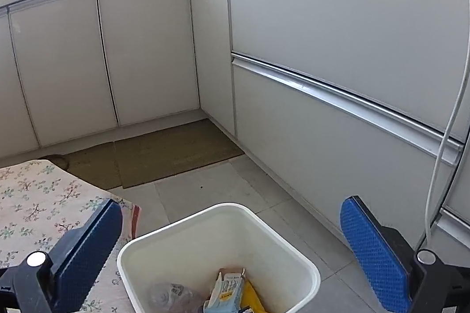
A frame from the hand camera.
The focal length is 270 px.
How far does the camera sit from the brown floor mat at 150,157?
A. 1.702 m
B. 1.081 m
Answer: B
